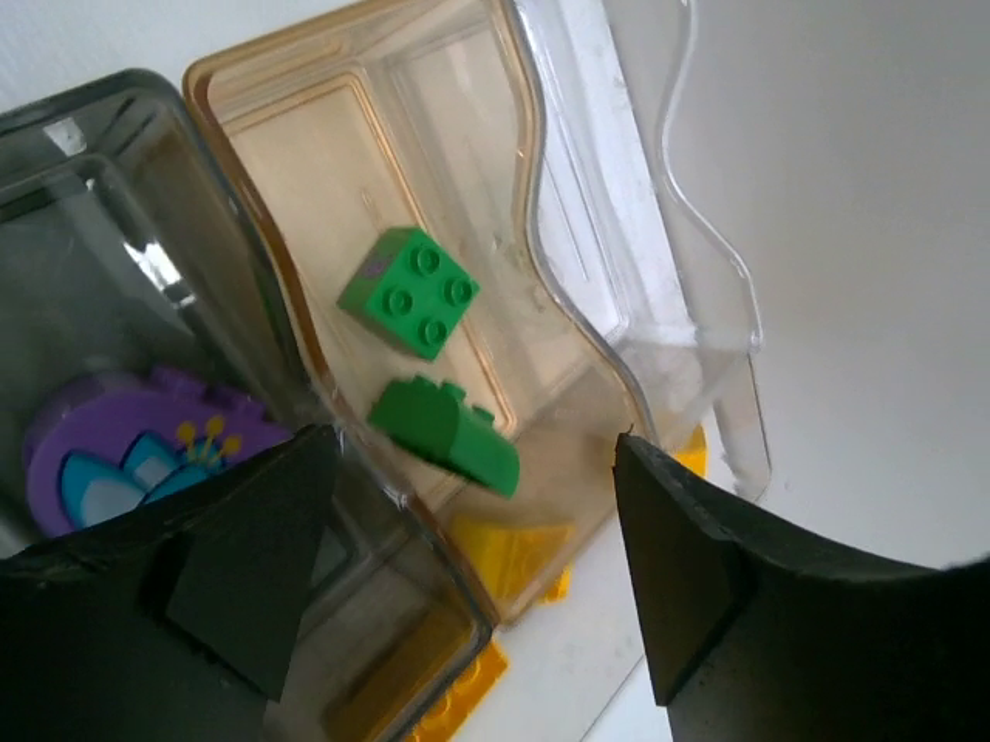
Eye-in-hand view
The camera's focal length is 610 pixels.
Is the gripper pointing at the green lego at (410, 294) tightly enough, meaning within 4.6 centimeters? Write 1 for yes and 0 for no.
1
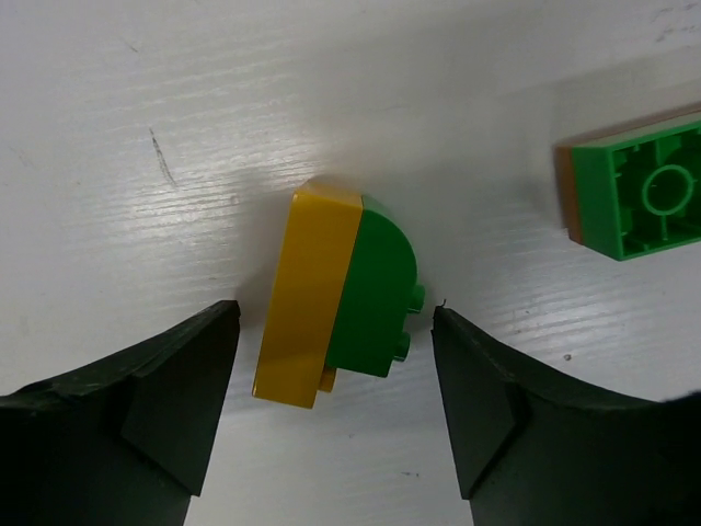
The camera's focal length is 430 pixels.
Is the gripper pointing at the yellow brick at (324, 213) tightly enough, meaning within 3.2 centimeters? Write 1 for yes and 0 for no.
0
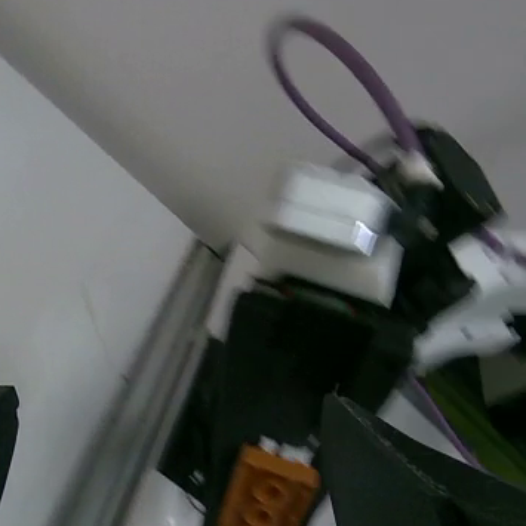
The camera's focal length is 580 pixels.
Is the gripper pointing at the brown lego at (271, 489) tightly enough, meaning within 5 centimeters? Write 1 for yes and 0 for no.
0
